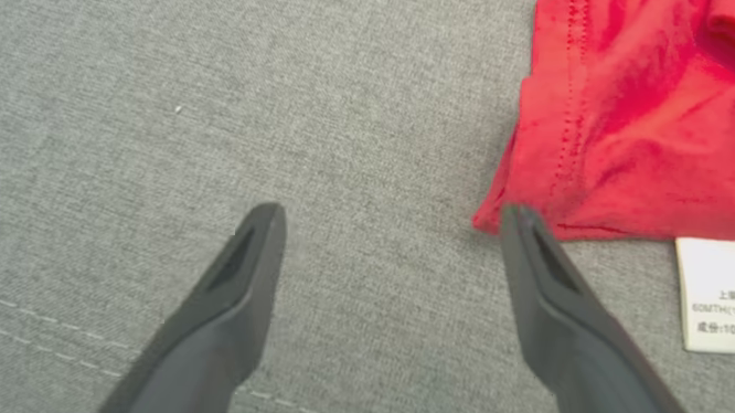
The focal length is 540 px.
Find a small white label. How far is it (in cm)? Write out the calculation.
Position in the image: (726, 300)
Opposite edges: (723, 241), (732, 352)
Apparent span = sqrt((732 - 723)**2 + (352 - 241)**2) = 111 px
Physical span ~ 3.2 cm
Distance from the camera = focal length * physical span / apparent span = 540 * 3.2 / 111 = 15.6 cm
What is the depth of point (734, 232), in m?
0.155
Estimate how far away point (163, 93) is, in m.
0.167
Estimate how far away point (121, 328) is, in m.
0.142
